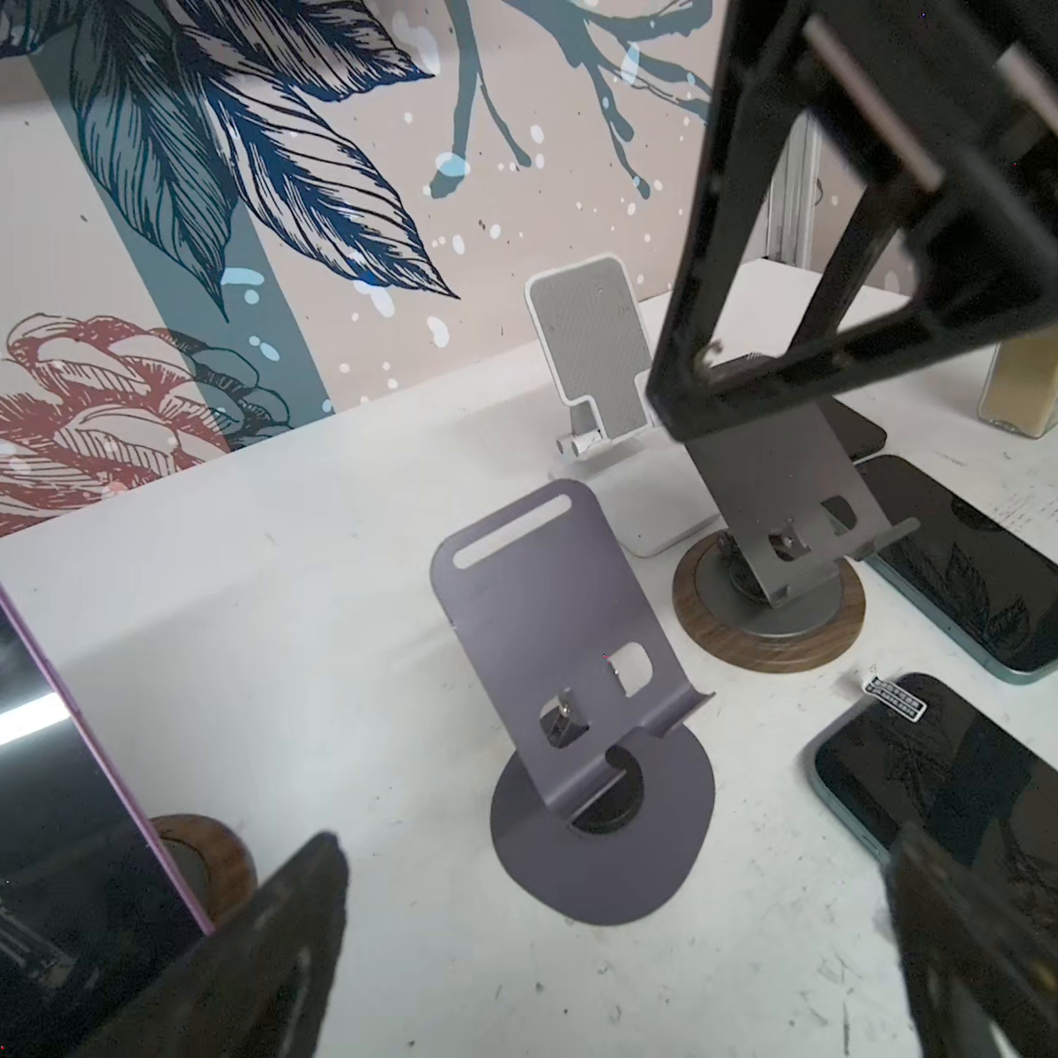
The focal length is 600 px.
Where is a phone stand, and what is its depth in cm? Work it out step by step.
Position in the image: (611, 424)
Endpoints: (549, 272), (656, 553)
Size in pixels = sqrt((656 - 549)**2 + (553 - 272)**2) = 301 px
Actual size ~ 15.6 cm
Depth = focal length * actual size / size in pixels = 600 * 15.6 / 301 = 31.1 cm
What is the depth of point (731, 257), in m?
0.111
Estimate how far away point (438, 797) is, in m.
0.238
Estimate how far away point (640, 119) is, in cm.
59.9
